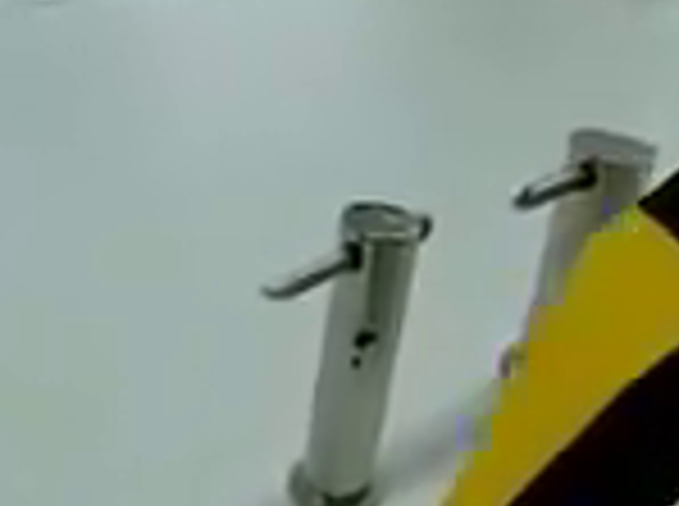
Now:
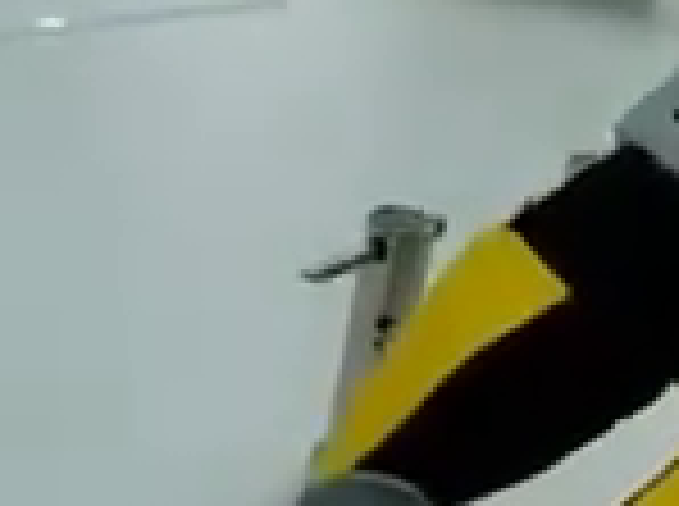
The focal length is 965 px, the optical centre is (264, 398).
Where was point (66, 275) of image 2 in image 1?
[27, 275]
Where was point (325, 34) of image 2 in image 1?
out of view
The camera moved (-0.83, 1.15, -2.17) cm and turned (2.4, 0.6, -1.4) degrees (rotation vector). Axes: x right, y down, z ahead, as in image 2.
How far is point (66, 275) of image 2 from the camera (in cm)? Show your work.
Match in image 1: (27, 275)
Lens distortion: too large to triangulate
Estimated depth ≈ 27.7 cm
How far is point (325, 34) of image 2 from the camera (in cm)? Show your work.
Match in image 1: out of view, so can't triangulate
Estimated depth ≈ 55.0 cm
